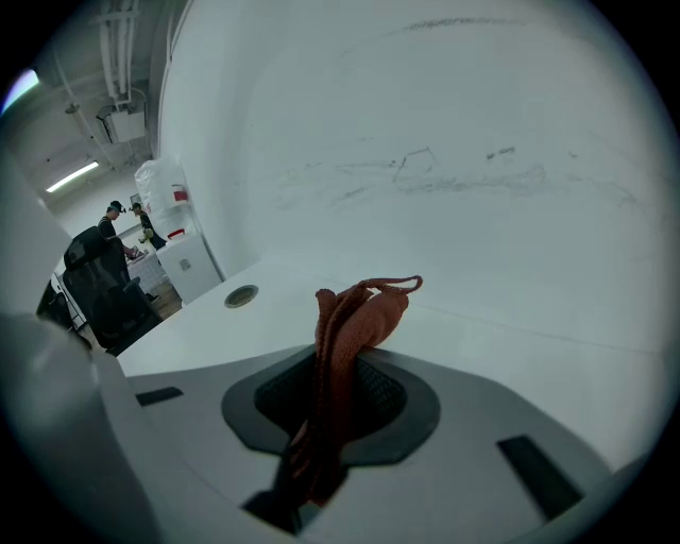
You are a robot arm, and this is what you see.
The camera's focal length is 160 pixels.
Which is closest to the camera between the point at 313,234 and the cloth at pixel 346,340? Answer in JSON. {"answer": "cloth at pixel 346,340"}
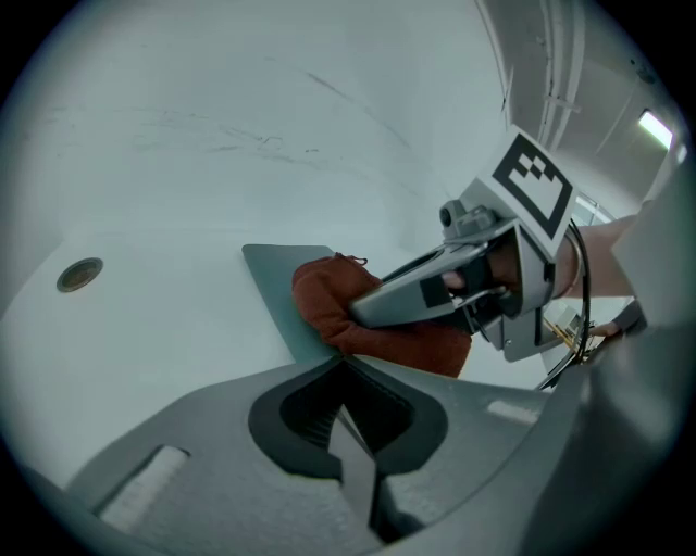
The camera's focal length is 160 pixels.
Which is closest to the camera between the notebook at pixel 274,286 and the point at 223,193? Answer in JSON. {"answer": "notebook at pixel 274,286"}
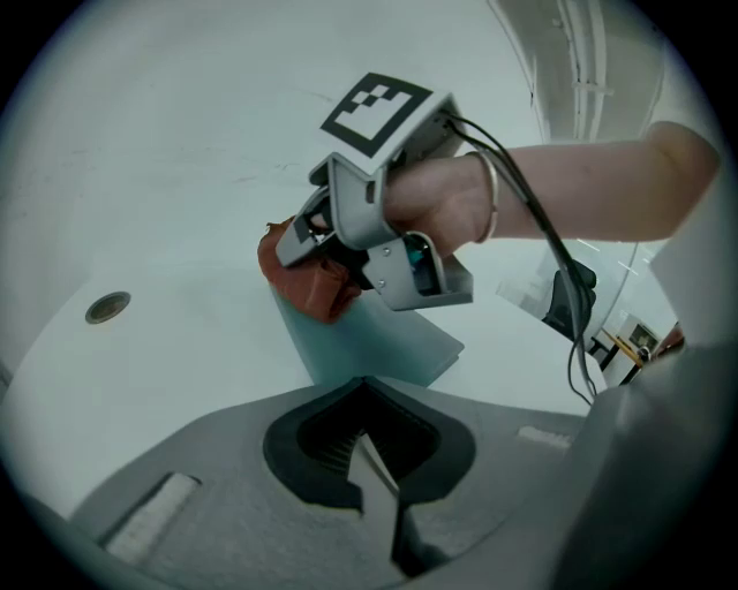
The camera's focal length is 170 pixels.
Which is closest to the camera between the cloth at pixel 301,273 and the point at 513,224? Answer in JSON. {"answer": "point at 513,224"}
